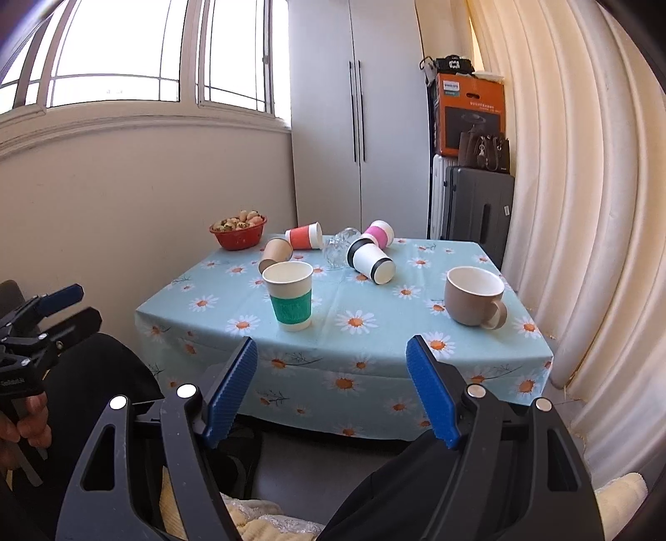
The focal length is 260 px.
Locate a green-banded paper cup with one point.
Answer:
[289,296]

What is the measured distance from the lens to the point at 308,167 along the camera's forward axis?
1.792m

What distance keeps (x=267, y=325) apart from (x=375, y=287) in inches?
8.67

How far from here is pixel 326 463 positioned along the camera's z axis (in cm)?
52.3

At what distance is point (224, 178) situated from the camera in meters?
1.116

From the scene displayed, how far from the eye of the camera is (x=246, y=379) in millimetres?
99

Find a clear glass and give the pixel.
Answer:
[339,250]

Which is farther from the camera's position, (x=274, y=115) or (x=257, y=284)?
(x=274, y=115)

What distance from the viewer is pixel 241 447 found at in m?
0.517

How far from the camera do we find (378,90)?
55.49 inches

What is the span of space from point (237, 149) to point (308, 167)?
720 millimetres

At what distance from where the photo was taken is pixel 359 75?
4.532 feet

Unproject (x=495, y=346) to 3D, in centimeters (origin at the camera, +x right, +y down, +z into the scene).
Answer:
(24.5, 10.4, 31.3)

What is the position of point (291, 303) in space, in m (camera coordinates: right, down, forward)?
(-0.054, 0.039, 0.360)

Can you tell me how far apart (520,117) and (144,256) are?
1.783 metres

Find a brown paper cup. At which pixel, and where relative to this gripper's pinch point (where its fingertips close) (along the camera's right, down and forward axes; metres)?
(275,253), offset (-0.120, -0.087, 0.417)

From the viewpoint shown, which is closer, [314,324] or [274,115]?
[314,324]

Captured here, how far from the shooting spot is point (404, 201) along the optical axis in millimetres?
1738

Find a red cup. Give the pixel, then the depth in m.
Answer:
(305, 236), 0.668 m

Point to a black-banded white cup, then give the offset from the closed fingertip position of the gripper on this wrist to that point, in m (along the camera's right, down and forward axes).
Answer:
(371,261), offset (0.079, -0.065, 0.366)

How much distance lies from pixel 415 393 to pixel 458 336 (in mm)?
107

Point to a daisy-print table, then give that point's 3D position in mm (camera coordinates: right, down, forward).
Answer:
(479, 358), at (207, 114, 298)

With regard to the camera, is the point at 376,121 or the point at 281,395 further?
the point at 376,121
